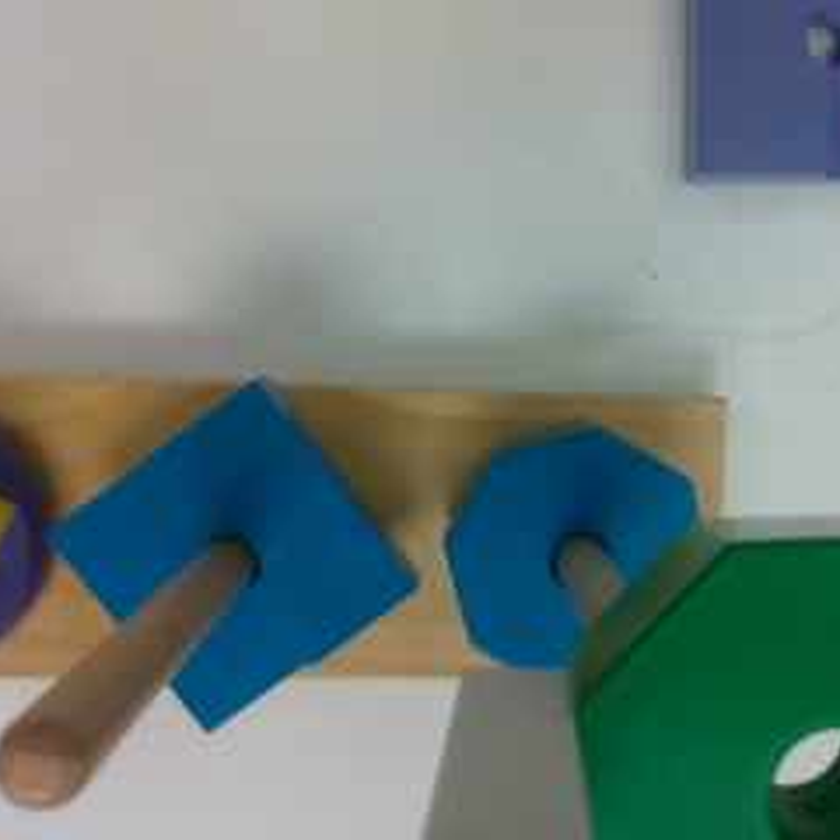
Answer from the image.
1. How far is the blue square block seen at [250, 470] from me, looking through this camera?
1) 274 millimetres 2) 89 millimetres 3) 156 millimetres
1
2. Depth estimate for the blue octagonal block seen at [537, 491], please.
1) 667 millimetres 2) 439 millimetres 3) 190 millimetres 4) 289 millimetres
4
